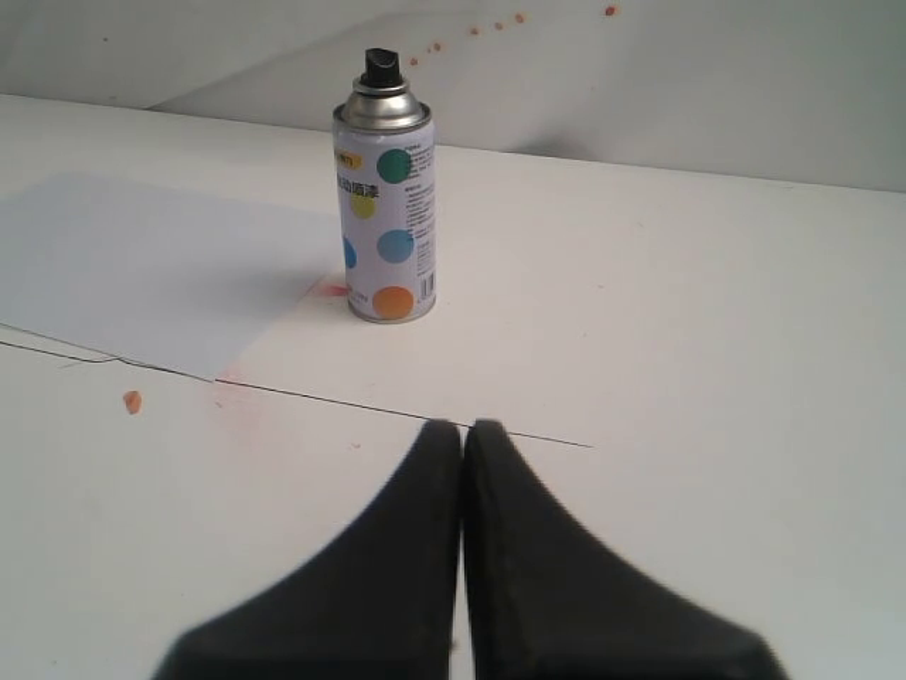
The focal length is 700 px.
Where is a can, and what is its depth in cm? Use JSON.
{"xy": [384, 213], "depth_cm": 41.7}
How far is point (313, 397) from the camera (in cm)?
40.2
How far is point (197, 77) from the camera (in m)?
0.762
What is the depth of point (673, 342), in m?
0.452
